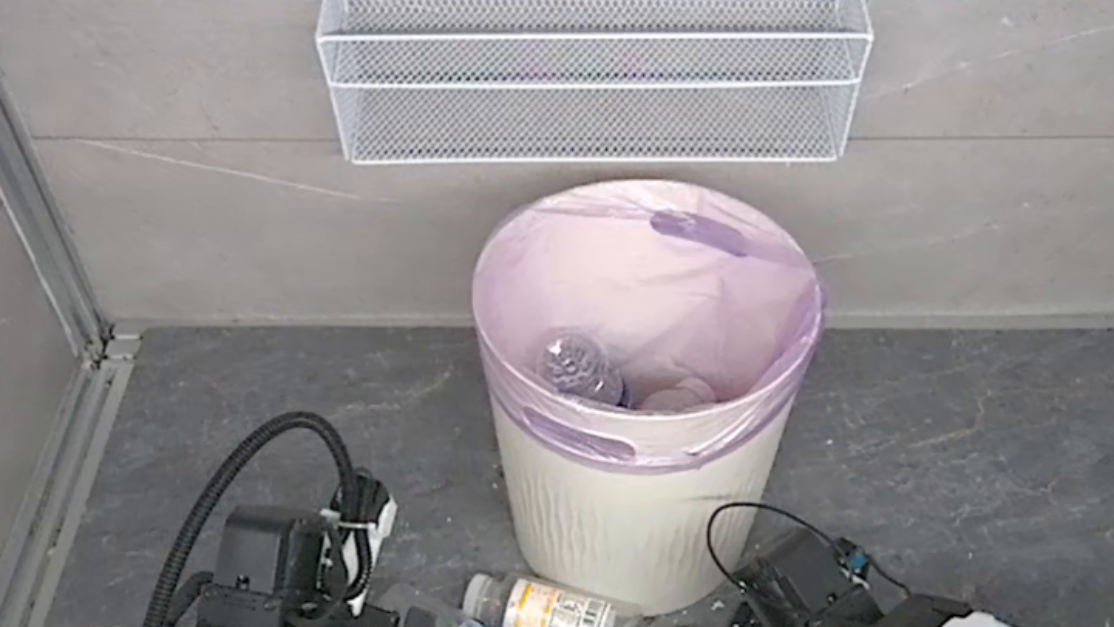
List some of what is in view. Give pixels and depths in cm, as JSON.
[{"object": "white wire mesh basket", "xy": [703, 73], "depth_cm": 89.8}]
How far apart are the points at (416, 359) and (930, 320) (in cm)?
57.0
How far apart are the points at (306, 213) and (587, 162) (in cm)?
29.3
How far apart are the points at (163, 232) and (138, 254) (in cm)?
4.7
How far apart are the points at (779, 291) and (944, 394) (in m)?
0.38
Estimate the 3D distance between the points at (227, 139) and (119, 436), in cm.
31.8
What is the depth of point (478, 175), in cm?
111.1
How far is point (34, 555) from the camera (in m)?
1.09
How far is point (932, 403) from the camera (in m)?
1.17
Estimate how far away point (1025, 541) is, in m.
1.06
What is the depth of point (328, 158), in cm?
94.9
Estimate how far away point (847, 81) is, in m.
0.90
